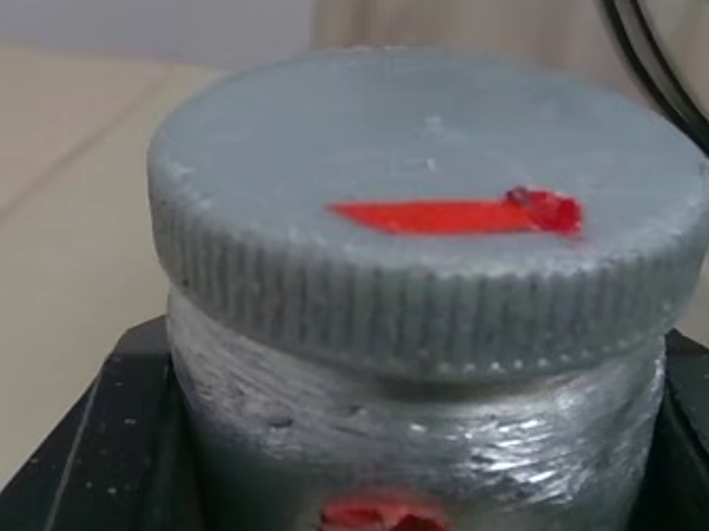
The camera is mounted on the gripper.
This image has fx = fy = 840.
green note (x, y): No green note in view
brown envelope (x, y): Not in frame
